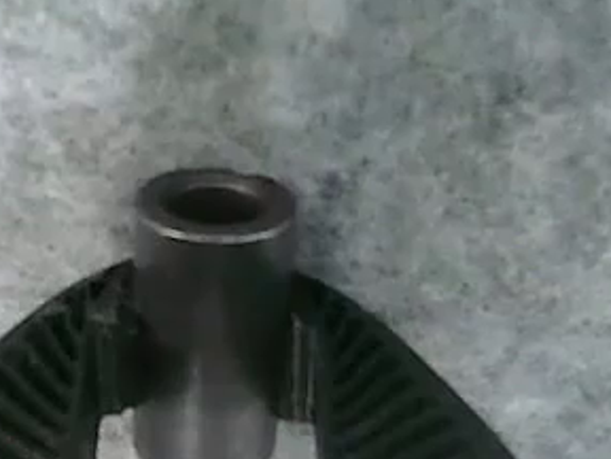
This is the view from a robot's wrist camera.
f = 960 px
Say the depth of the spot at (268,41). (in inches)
4.4
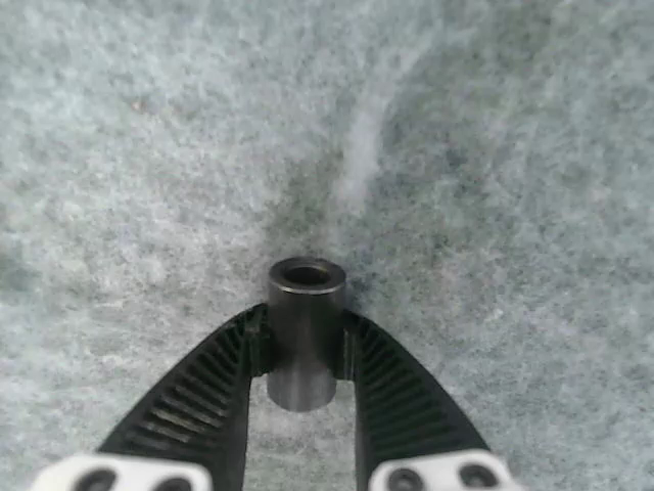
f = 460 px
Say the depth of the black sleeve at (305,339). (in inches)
4.3
